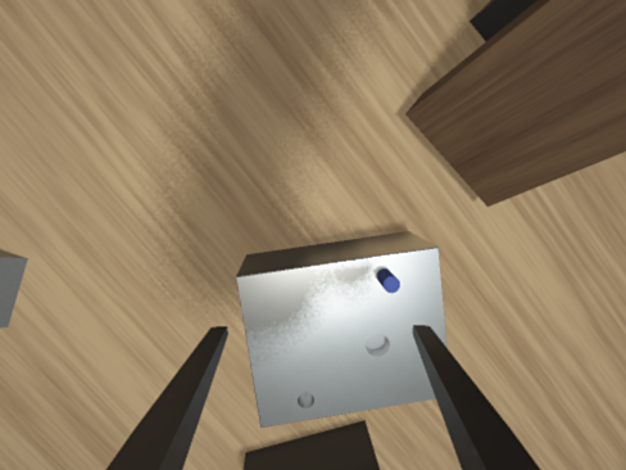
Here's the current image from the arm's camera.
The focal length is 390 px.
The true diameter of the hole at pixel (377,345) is 0.5 inches.
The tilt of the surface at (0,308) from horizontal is 46°.
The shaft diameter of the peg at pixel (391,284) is 0.4 inches.
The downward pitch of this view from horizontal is 79°.
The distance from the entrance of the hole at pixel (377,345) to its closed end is 0.3 inches.
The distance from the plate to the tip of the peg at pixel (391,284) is 0.6 inches.
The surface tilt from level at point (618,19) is 52°.
